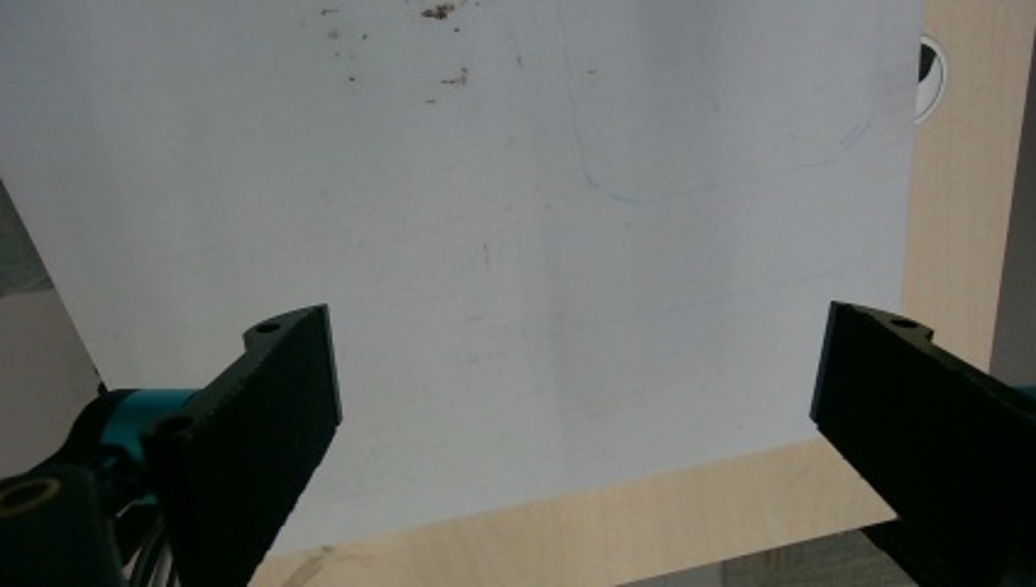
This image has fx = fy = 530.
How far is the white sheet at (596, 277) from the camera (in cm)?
32.2
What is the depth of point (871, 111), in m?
0.314
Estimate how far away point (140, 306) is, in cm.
30.0
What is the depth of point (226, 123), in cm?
27.6
